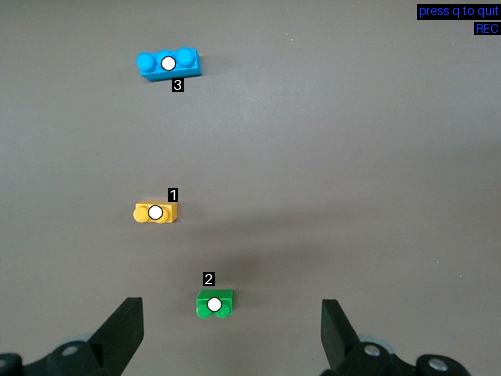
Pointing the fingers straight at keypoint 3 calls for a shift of 12.3 cm to the left and 23.5 cm up.
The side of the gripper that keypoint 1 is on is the left.
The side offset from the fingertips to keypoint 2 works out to 5.7 cm to the left.
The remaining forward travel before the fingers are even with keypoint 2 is 35.6 cm.
